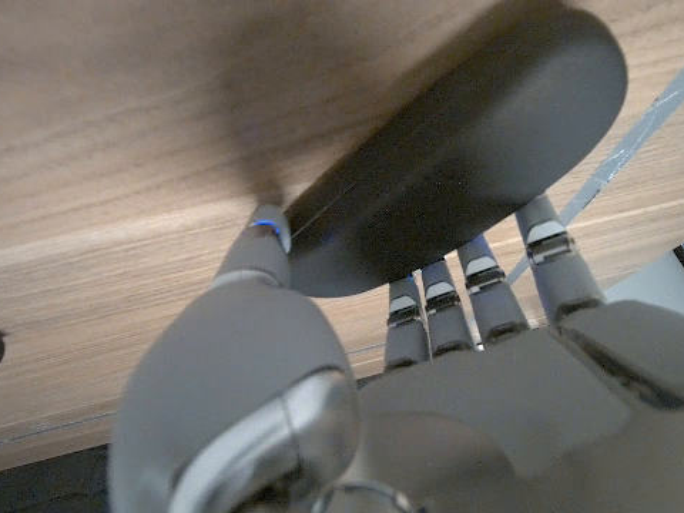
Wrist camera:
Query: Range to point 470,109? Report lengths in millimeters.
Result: Approximately 100 mm
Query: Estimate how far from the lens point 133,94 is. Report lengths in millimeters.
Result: Approximately 101 mm
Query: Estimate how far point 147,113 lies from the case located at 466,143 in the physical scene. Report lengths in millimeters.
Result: Approximately 100 mm
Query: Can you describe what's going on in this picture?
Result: A grey robotic hand with jointed fingers is reaching around a dark, smooth, elongated object with rounded ends. The object rests on a surface with a wood-grain look, and a strip of shiny greyish tape runs across part of that surface on the right.
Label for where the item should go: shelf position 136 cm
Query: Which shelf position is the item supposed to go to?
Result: The item should go to shelf position 136 cm.
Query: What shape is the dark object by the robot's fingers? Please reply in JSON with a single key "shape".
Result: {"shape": "elongated with rounded ends"}
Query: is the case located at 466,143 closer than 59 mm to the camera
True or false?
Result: False
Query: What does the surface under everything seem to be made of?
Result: Wood or wood-look laminate
